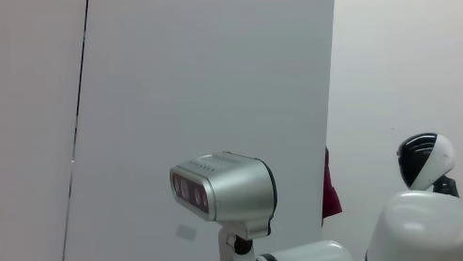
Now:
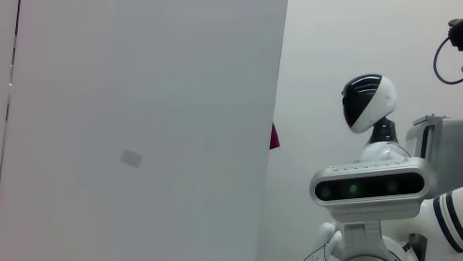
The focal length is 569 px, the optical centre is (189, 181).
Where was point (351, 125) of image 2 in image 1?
[410, 185]
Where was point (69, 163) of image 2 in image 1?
[128, 240]
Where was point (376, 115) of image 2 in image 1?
[435, 174]
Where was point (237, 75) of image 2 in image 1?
[285, 147]
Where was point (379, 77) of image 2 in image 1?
[434, 135]
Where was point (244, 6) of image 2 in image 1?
[287, 82]
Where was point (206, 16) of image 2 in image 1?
[251, 94]
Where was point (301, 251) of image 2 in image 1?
out of view
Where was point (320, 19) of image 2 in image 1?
[368, 82]
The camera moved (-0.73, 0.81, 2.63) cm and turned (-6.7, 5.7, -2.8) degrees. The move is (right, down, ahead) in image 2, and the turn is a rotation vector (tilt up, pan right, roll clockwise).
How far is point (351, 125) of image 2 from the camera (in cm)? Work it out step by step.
In image 1: (410, 185)
Lens distortion: small
With the camera's turn undone = (410, 185) rotated by (6.7, -5.7, 2.8) degrees = (349, 128)
Shift in y = 128 - 125 = 3 px, too small to triangulate
Depth by eye ≈ 216.9 cm
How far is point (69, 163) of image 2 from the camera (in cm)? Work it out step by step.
In image 1: (128, 240)
Lens distortion: small
With the camera's turn undone = (128, 240) rotated by (6.7, -5.7, 2.8) degrees = (69, 169)
Shift in y = 169 - 163 = 6 px, too small to triangulate
Depth by eye ≈ 86.1 cm
